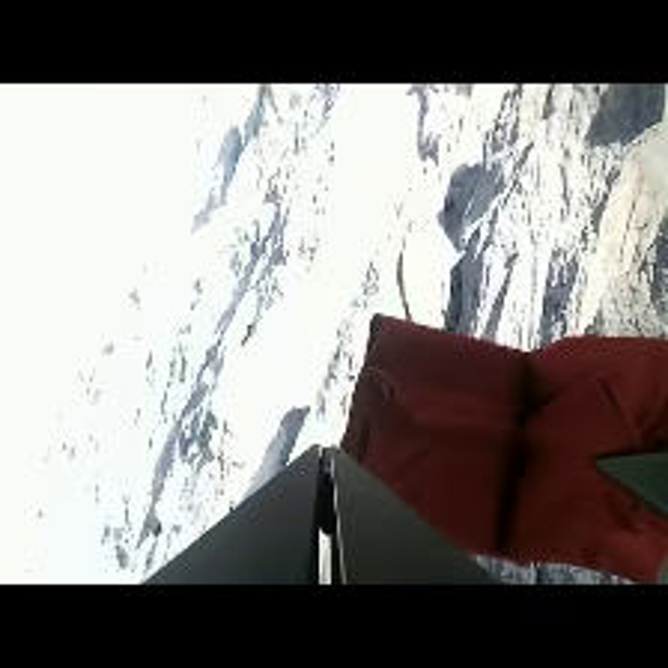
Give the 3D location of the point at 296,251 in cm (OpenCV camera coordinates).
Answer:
(-1.1, -7.2, 56.0)

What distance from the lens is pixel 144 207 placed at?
510 mm

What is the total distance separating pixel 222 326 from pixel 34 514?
0.184 metres

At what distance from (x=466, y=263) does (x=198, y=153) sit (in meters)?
0.251

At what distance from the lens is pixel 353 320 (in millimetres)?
584

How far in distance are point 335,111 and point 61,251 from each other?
0.787ft

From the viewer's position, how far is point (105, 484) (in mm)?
505

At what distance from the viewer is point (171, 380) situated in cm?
52.2

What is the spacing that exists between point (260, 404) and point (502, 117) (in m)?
0.336

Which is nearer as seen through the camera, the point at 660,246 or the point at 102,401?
the point at 102,401

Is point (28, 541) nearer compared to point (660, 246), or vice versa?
point (28, 541)

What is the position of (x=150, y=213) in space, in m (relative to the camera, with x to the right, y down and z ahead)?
(-0.115, -0.094, 0.512)

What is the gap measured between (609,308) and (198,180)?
0.420 m

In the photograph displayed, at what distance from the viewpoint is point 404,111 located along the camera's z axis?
59.8cm

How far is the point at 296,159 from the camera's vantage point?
0.558m

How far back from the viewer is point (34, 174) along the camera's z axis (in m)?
0.480

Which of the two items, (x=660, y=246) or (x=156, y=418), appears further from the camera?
(x=660, y=246)

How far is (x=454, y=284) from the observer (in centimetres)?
62.3

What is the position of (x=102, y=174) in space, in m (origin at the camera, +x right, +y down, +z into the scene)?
(-0.145, -0.118, 0.498)

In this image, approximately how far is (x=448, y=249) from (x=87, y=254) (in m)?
0.301

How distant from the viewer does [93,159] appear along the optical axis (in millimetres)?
496
